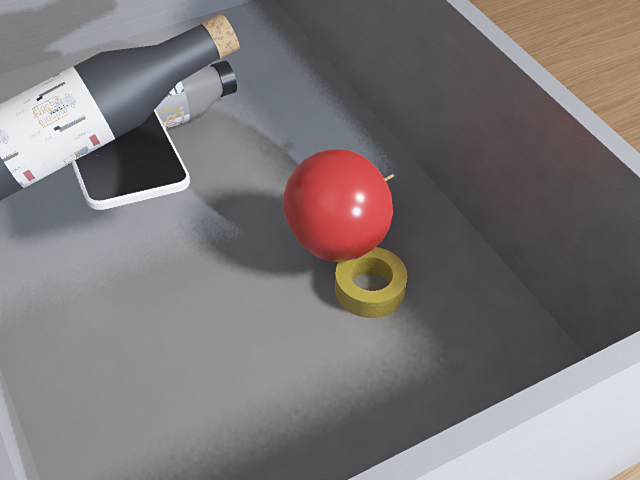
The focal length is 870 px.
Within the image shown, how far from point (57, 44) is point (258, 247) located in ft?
1.021

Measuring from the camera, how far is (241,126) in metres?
0.778

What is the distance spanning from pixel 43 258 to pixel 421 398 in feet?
1.013

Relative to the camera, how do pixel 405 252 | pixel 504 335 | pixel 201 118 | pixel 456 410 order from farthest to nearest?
1. pixel 201 118
2. pixel 405 252
3. pixel 504 335
4. pixel 456 410

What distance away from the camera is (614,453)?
527mm

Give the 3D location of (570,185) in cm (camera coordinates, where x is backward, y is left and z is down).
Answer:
(-57.1, -16.4, -3.6)

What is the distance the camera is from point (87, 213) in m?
0.706

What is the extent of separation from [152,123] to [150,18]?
0.731 feet

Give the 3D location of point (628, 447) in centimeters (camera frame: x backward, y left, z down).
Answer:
(-53.4, -18.9, 12.7)

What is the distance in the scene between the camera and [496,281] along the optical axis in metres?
0.669

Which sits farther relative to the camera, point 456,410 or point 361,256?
point 361,256

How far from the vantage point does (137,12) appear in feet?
2.775

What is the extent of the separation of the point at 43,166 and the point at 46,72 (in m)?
0.233

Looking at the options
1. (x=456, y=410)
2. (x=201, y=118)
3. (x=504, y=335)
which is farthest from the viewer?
(x=201, y=118)

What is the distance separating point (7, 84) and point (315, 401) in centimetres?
43.9

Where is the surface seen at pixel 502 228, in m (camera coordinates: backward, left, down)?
(-0.666, -0.140, -0.009)

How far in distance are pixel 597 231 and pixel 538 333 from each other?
10.7 cm

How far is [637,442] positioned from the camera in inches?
21.14

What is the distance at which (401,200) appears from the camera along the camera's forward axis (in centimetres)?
72.3

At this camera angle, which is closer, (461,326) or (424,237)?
(461,326)

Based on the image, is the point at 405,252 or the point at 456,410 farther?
the point at 405,252

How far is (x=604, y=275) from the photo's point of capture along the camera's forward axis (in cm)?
57.3

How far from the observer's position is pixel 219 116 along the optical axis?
0.786m
